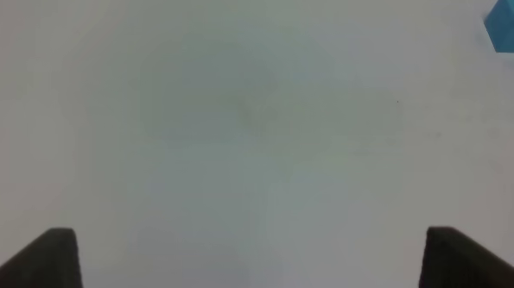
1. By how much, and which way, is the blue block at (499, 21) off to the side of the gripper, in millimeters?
Probably 231 mm to the right.
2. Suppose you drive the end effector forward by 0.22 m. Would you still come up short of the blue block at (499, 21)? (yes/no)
yes
